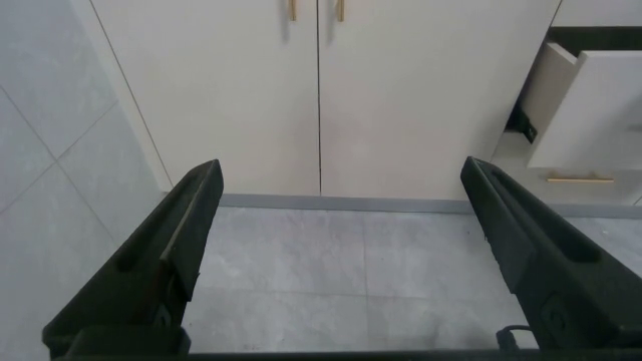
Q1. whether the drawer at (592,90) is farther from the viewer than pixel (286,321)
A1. No

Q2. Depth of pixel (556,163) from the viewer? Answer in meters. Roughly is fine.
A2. 0.67

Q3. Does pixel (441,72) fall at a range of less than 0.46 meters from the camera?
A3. No

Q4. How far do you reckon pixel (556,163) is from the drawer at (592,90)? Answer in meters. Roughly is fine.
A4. 0.17

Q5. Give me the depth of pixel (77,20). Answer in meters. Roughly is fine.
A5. 0.61

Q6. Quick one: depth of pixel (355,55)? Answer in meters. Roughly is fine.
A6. 0.64

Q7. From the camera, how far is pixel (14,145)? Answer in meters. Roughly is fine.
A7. 0.51

